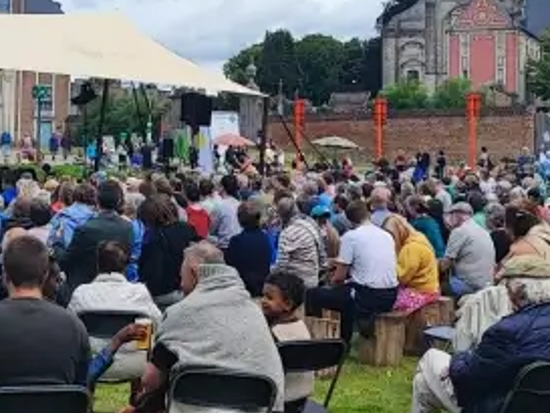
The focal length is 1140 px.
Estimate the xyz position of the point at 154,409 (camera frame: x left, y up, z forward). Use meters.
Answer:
(0.47, -0.77, 4.42)

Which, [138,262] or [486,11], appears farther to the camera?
[486,11]

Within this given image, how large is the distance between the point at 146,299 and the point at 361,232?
2385mm

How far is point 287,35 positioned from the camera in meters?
79.1

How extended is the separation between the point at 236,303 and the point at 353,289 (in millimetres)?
3696

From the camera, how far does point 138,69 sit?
14.1 metres

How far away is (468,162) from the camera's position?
132 feet

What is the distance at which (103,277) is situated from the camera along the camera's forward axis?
5978 millimetres

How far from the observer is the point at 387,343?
804 cm

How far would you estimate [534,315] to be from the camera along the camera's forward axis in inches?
190

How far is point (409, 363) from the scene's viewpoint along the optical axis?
8180 millimetres

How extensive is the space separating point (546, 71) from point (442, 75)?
28.4ft

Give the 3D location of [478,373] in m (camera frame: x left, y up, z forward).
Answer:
(-0.82, -0.67, 4.79)

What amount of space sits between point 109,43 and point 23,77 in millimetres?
49282

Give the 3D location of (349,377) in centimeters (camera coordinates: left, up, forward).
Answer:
(-48, -111, 769)

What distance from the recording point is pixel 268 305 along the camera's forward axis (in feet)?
17.2

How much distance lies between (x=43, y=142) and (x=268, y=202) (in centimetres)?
5248

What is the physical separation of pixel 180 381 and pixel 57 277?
1.67 m

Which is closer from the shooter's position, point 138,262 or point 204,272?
point 204,272

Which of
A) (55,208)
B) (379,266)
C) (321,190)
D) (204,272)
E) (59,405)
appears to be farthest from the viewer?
(321,190)

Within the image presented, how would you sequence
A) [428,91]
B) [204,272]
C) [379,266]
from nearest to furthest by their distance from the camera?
[204,272] → [379,266] → [428,91]

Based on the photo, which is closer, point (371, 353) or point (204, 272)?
point (204, 272)

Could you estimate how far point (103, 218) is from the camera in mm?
7585
